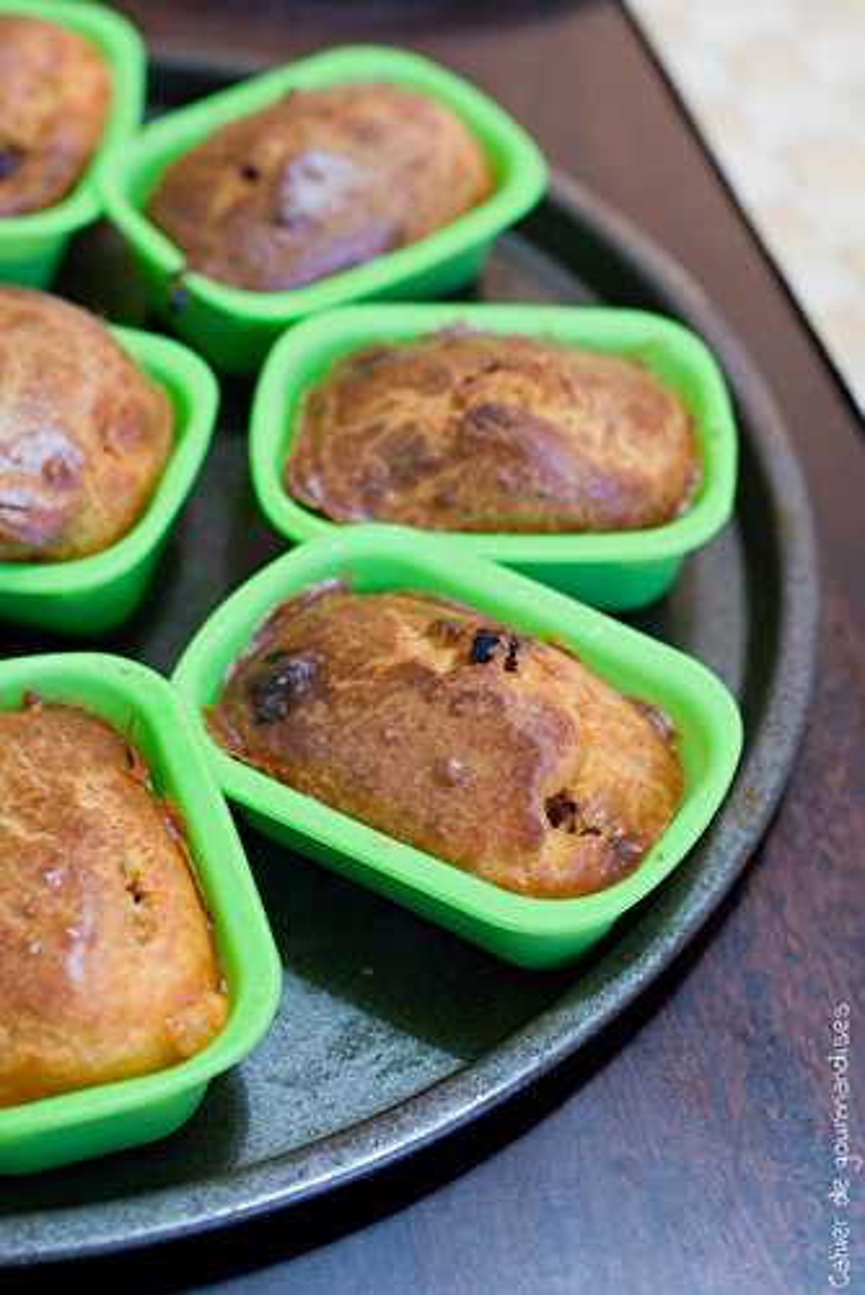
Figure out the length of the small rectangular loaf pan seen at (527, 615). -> Probably 9.3cm.
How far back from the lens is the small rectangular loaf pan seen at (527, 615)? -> The small rectangular loaf pan seen at (527, 615) sits about 42.4cm away.
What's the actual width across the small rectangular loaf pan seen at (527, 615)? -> Roughly 5.9cm.
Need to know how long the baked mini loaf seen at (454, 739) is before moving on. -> My estimate is 7.8cm.
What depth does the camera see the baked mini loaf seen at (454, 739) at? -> It's roughly 39.9cm from the lens.
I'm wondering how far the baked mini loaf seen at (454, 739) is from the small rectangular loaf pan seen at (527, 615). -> About 3.5cm.
